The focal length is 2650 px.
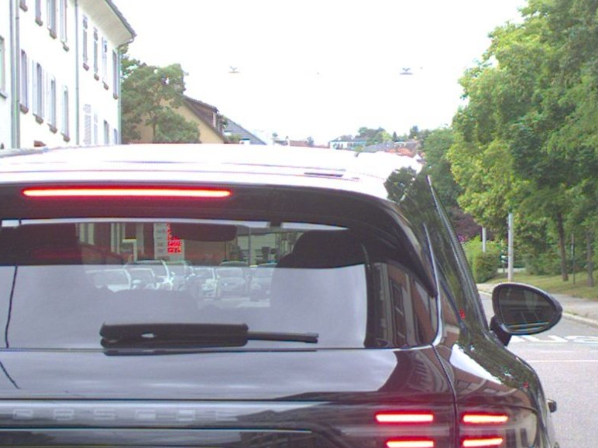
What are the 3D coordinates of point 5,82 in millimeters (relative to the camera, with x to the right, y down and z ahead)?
(-7831, -3765, 71529)

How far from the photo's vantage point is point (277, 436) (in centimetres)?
535

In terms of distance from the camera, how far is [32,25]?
253 ft

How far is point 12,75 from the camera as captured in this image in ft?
239

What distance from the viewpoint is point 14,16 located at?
73.3m

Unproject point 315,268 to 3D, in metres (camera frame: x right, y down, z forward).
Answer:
(0.04, 0.09, 5.50)

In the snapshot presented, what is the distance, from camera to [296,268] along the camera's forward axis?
5500mm

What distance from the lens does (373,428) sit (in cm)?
534

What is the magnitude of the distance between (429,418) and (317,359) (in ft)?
0.85

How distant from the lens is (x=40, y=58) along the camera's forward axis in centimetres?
7823

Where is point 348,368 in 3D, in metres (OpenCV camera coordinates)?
(0.10, 0.29, 5.29)

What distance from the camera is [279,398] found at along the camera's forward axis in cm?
540

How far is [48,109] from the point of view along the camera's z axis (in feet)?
262
